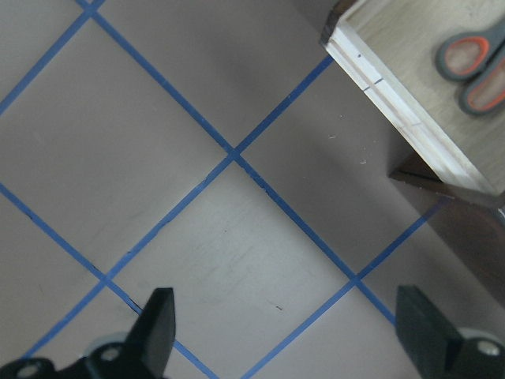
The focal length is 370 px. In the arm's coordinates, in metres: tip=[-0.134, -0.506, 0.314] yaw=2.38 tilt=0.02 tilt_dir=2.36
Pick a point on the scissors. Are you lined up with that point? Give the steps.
Scissors: pixel (472, 55)
Going straight down, the gripper lands at: (258, 208)
Error right in the image ≈ 0.194 m
Error up in the image ≈ 0.160 m
Image right, in the arm's axes = (cos(yaw), sin(yaw)) = (cos(2.38), sin(2.38)) = (-0.724, 0.690)
Image up, in the arm's axes = (-sin(yaw), cos(yaw)) = (-0.690, -0.724)
Move = error right × image right + error up × image up = 0.194 × (-0.724, 0.690) + 0.160 × (-0.690, -0.724) = (-0.251, 0.018) m
Target = tip + move = (-0.134, -0.506) + (-0.251, 0.018) = (-0.385, -0.488) m
Distance to move = √((-0.251)² + 0.018²) = 0.252 m
Lined up (within 0.02 m)? 0.252 ≥ 0.02, so no
